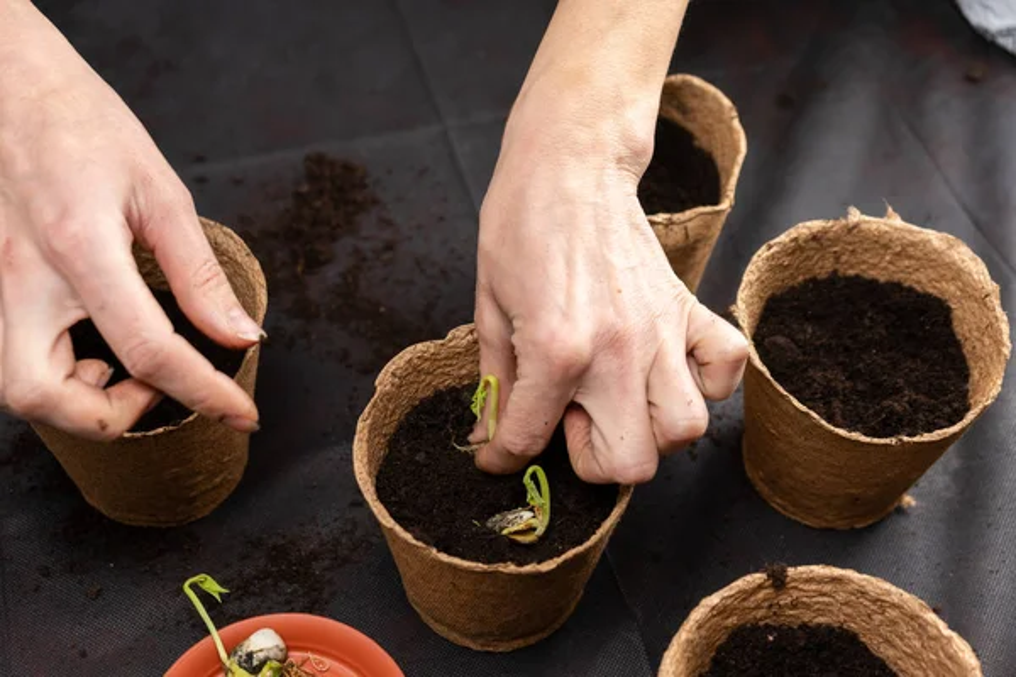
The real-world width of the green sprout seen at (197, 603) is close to 1 cm.
